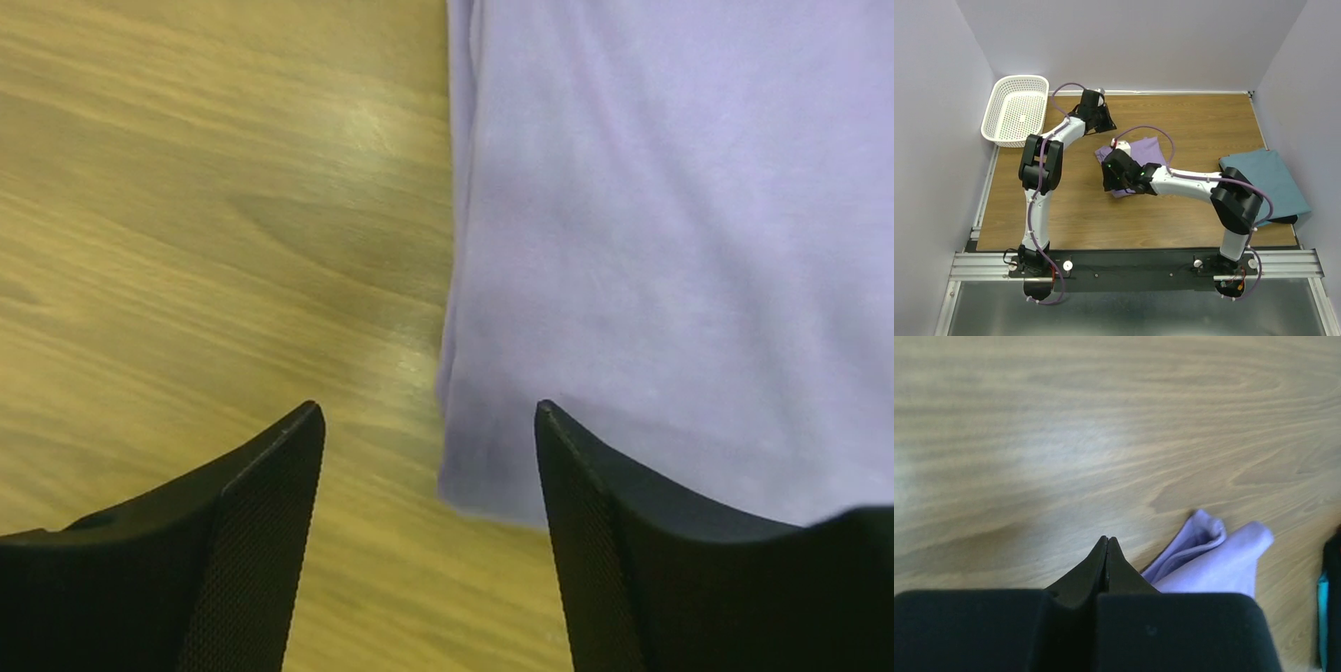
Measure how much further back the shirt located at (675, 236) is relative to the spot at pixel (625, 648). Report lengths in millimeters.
101mm.
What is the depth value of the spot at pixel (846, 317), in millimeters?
167mm.
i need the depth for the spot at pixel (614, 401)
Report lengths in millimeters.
188mm.
